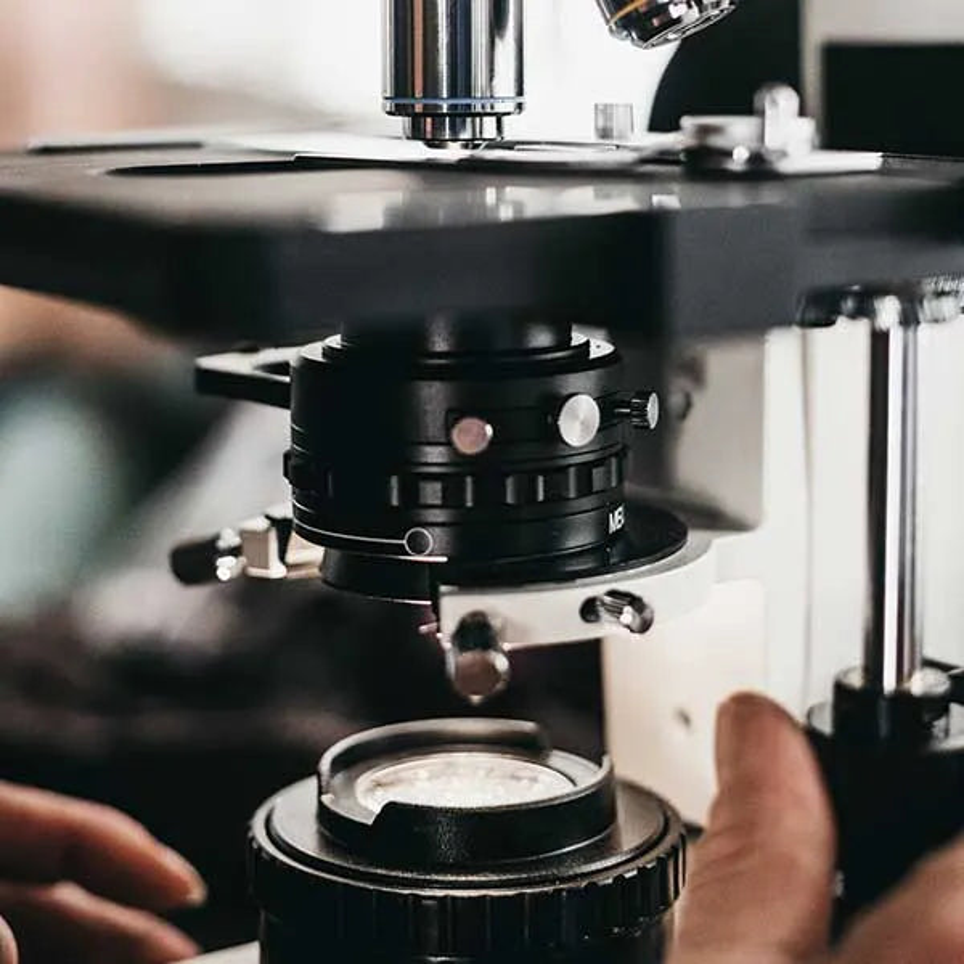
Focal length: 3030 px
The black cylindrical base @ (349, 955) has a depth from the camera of 48.5 cm.
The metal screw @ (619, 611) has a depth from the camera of 47.2 cm.
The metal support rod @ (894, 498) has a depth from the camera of 52.2 cm.
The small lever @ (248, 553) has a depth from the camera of 53.5 cm.
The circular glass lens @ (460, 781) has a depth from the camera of 53.3 cm.
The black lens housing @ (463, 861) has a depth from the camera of 49.0 cm.
